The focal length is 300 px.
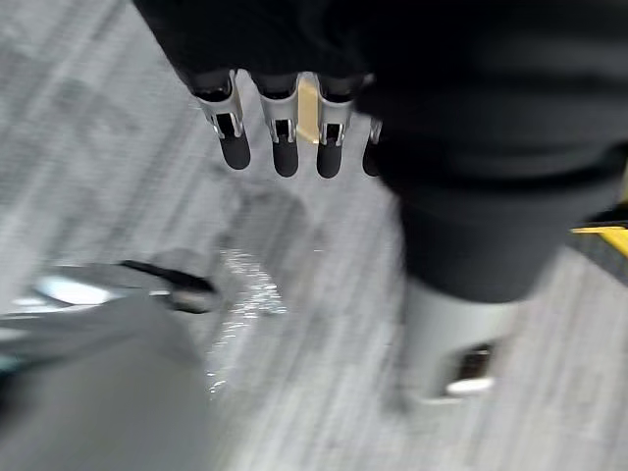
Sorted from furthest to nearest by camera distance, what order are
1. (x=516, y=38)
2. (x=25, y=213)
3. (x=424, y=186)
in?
1. (x=25, y=213)
2. (x=424, y=186)
3. (x=516, y=38)

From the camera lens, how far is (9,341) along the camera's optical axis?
22.7 cm

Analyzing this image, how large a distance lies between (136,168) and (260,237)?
291mm

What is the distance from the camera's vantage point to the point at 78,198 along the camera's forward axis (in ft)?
1.965

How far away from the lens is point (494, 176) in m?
0.086

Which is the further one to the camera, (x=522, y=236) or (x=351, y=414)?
(x=351, y=414)

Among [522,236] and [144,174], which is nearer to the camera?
[522,236]

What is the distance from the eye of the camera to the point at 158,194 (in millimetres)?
625

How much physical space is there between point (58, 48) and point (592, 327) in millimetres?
1524

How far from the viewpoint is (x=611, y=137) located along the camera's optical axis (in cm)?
7.2

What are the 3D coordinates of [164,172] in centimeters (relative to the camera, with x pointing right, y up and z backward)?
(-33.5, 15.3, -62.9)

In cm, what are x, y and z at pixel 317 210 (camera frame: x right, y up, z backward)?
(-1.3, 8.0, -69.6)

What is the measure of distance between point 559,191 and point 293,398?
706 millimetres

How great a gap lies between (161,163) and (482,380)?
67.5 centimetres

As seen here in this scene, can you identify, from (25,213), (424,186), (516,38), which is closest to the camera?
(516,38)

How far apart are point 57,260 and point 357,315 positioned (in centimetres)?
63.8

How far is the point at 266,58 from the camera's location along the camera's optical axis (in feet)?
0.250

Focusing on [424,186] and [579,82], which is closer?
[579,82]

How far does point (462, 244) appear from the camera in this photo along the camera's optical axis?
11.8 centimetres

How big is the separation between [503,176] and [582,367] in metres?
1.127

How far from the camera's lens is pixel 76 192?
23.57 inches

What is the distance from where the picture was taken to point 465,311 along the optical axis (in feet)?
0.491

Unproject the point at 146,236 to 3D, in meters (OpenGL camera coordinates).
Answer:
(-0.366, 0.015, -0.617)
